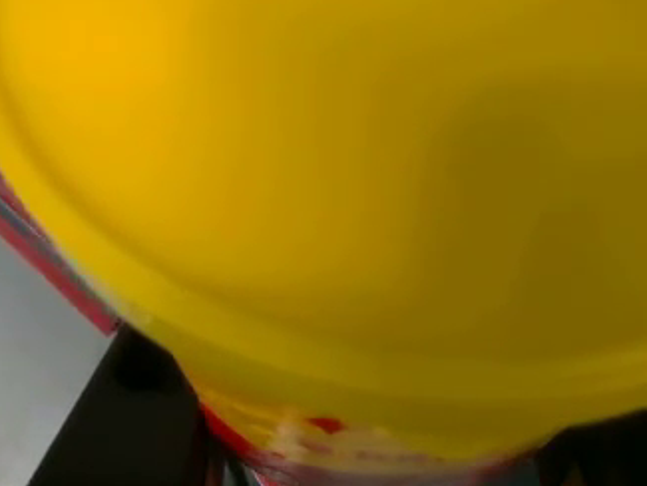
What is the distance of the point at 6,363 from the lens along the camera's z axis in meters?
1.27

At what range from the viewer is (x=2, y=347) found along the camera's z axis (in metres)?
1.28

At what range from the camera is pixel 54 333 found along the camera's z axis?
4.180ft

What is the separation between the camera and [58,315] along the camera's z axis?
128.5 centimetres
